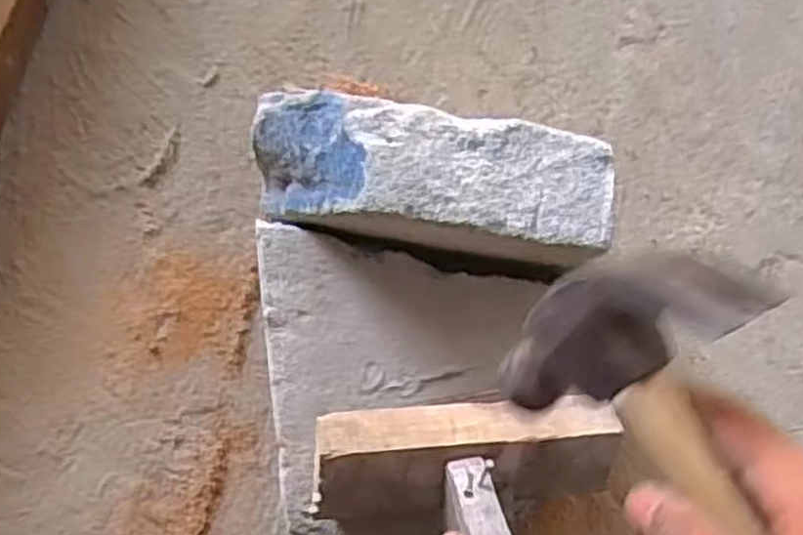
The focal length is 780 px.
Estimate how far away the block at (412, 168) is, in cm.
42.5
